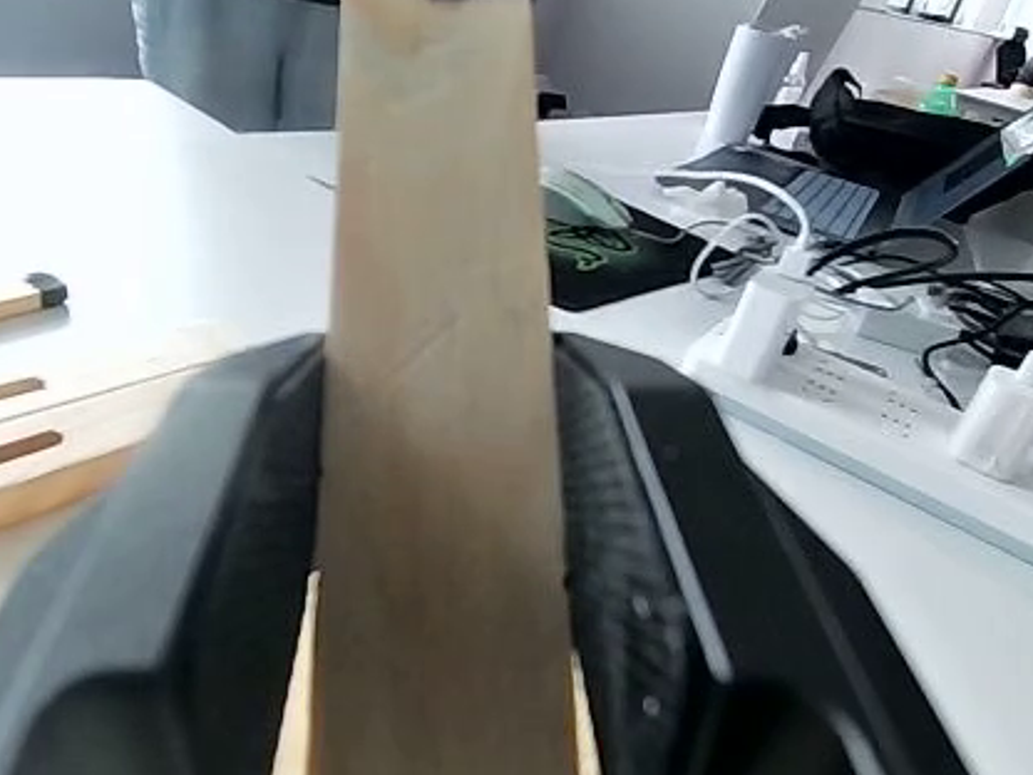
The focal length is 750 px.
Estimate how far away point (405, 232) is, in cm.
9.6
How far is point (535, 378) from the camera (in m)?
0.089
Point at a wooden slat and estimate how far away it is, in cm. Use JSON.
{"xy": [440, 689], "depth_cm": 7.8}
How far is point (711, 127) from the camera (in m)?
1.201
